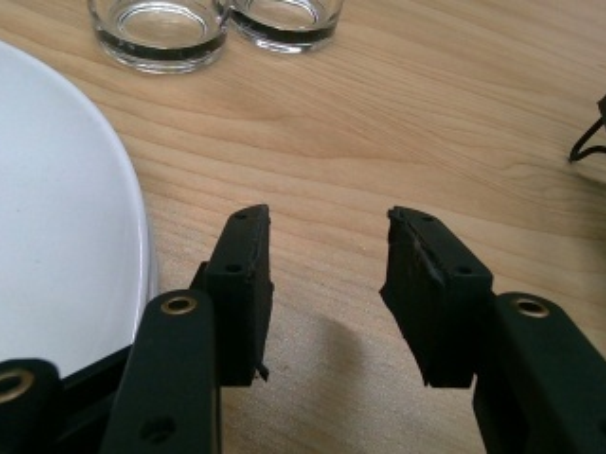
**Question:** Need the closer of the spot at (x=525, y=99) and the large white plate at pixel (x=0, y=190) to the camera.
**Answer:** The large white plate at pixel (x=0, y=190).

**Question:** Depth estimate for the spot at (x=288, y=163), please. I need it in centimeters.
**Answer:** 15.6 cm.

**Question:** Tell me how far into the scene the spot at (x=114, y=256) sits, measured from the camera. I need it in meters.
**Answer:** 0.098 m.

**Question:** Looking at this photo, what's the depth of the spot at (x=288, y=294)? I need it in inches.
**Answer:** 4.9 in.

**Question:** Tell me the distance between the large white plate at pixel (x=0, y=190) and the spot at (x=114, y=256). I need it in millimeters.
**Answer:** 47 mm.

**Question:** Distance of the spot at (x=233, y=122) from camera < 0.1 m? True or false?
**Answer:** False.

